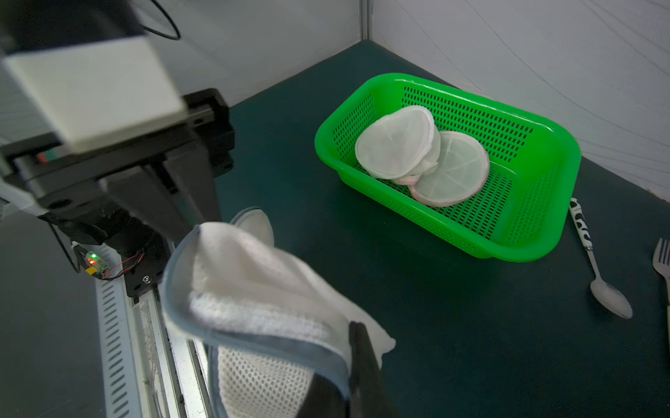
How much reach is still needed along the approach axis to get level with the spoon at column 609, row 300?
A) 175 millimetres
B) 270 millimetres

A

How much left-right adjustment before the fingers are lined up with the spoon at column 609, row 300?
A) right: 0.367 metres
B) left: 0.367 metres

A

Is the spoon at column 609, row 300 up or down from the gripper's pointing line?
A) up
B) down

B

